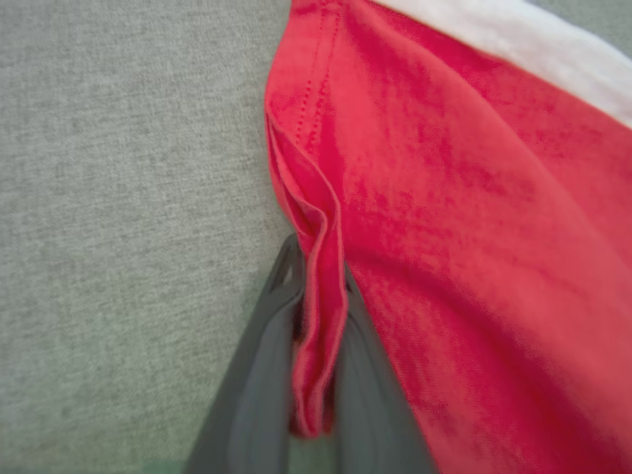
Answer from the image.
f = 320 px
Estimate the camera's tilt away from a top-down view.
Approx. 18°
